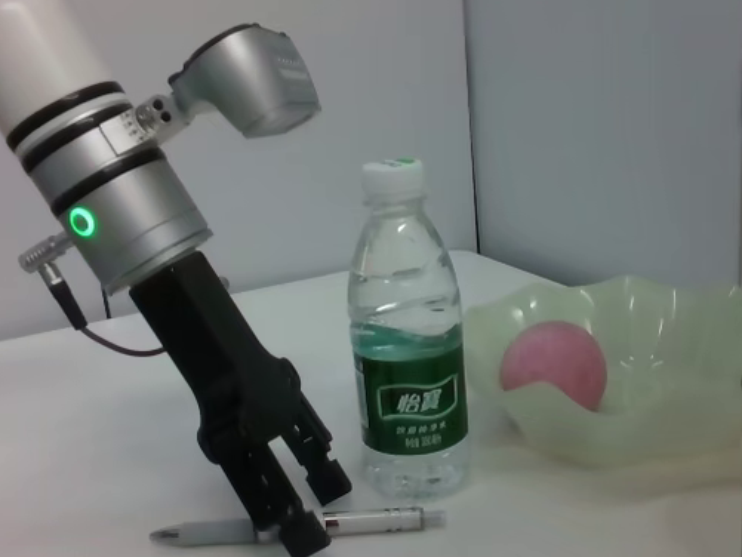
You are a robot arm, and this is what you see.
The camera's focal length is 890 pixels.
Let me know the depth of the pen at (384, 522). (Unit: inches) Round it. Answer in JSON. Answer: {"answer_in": 18}
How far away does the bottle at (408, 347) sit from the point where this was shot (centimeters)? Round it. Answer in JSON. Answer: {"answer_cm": 46}
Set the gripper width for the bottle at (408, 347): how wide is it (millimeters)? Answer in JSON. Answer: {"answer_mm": 59}
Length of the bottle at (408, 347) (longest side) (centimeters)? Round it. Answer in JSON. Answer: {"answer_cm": 18}
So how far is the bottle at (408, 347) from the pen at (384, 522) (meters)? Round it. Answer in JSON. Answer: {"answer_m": 0.09}
